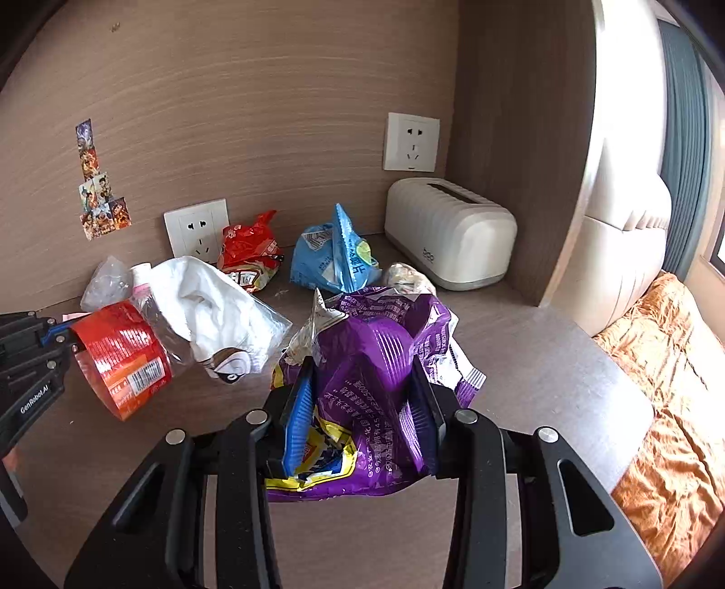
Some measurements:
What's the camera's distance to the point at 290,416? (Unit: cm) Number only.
7.7

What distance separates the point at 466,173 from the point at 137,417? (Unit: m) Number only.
0.470

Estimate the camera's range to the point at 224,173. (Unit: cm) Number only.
28.1

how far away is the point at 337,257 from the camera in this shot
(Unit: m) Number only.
0.246

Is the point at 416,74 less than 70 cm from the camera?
yes

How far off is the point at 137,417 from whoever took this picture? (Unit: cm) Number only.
15.0

